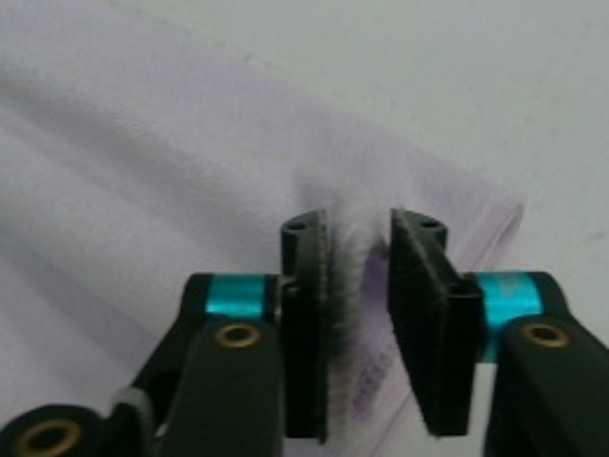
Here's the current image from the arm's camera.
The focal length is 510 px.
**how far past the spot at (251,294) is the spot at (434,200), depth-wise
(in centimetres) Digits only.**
9.2

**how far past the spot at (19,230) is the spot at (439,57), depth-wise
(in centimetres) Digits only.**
7.9

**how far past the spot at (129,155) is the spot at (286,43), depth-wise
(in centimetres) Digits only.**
9.2

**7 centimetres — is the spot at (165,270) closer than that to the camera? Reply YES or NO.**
NO.

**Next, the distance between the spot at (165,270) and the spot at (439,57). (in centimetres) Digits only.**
17.8

